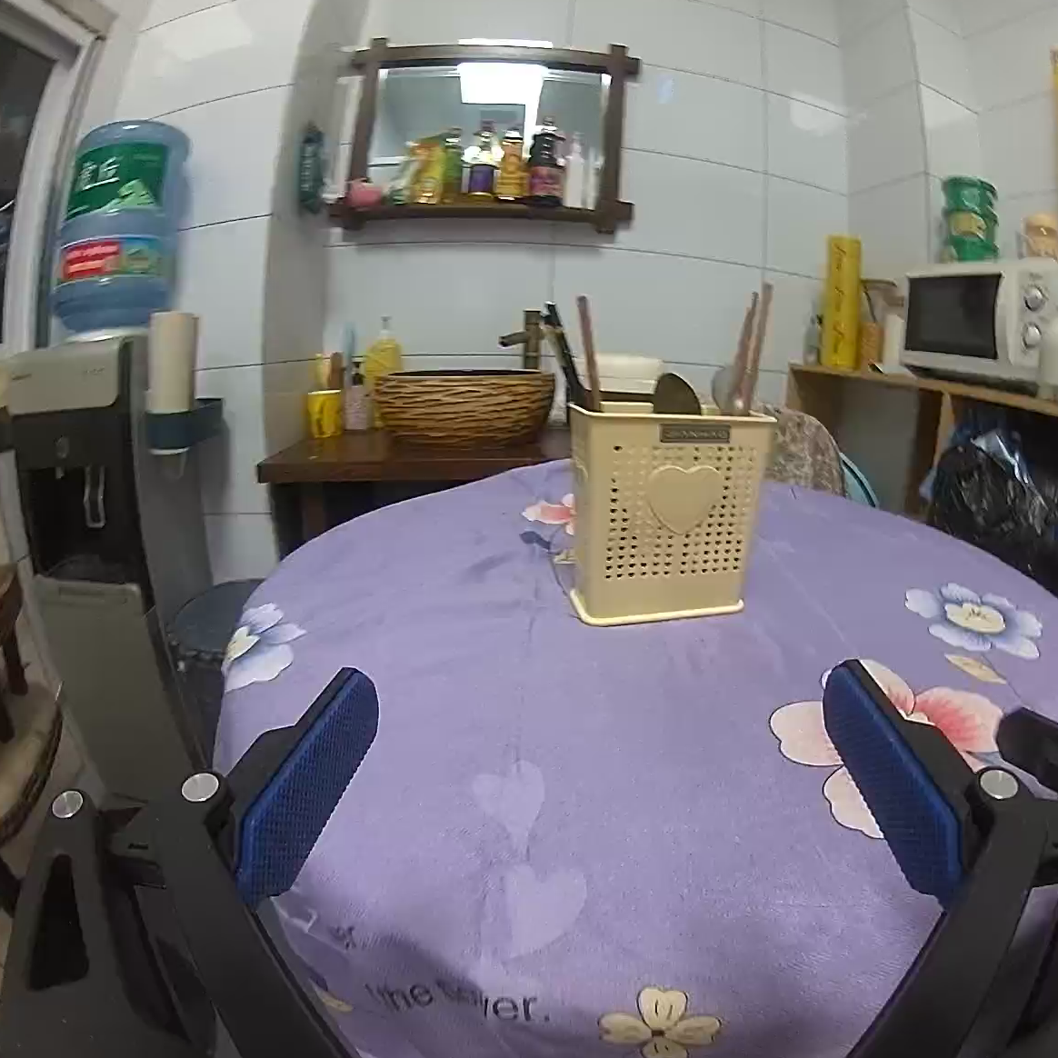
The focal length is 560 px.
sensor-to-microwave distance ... 90.7 cm.
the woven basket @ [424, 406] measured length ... 33.6 cm.
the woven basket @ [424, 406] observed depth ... 97.1 cm.
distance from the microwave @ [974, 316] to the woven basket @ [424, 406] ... 110.8 cm.
